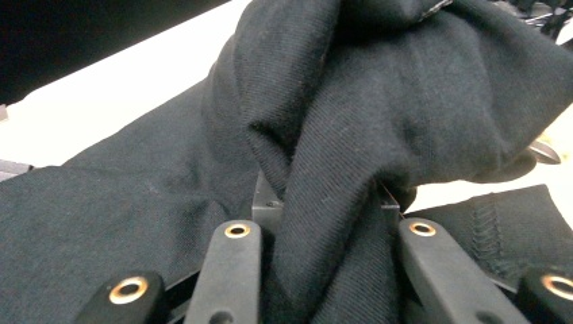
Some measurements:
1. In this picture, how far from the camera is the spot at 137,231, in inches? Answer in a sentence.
Along the camera's viewing axis, the spot at 137,231 is 4.5 in out.
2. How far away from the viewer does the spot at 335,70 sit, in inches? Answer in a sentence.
In camera coordinates, the spot at 335,70 has a depth of 3.0 in.
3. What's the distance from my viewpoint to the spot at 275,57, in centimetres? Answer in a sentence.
The distance between the lens and the spot at 275,57 is 7.0 cm.
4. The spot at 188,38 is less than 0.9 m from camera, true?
Yes.
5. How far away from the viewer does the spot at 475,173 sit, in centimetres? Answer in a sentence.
The distance between the lens and the spot at 475,173 is 8.8 cm.
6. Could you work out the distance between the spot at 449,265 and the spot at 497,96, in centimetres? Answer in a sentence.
The distance from the spot at 449,265 to the spot at 497,96 is 5.2 cm.
